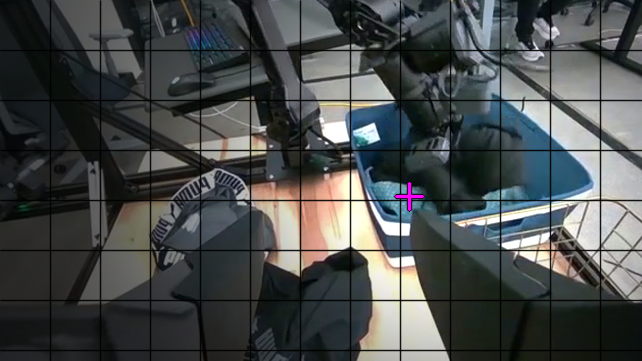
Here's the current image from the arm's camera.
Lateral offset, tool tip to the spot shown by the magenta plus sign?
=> 136 millimetres to the right
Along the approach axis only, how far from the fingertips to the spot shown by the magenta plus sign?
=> 388 millimetres
